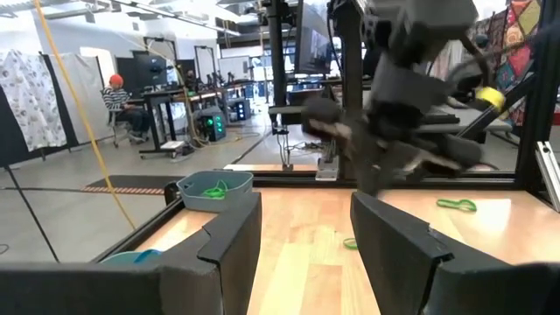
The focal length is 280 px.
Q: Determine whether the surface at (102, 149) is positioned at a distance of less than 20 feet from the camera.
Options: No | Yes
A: Yes
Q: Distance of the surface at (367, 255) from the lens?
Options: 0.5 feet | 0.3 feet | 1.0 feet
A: 0.3 feet
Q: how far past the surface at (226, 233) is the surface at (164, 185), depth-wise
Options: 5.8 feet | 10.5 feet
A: 10.5 feet
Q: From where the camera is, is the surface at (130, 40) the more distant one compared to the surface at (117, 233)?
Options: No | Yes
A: Yes
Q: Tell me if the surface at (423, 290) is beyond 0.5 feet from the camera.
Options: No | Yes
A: No
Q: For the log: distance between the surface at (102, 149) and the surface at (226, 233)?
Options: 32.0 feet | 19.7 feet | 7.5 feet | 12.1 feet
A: 19.7 feet
